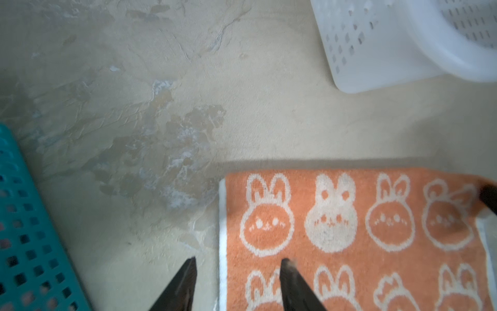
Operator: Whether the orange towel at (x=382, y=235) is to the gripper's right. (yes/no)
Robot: Yes.
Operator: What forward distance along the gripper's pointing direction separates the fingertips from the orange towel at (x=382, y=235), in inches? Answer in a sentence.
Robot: In the gripper's forward direction, the gap from the tips to the orange towel at (x=382, y=235) measures 2.0 in.
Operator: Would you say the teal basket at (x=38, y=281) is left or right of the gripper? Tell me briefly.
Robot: The teal basket at (x=38, y=281) lies to the gripper's left.
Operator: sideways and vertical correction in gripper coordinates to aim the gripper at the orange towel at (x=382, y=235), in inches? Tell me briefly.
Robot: Move 5.5 in to the right and 2.2 in down.
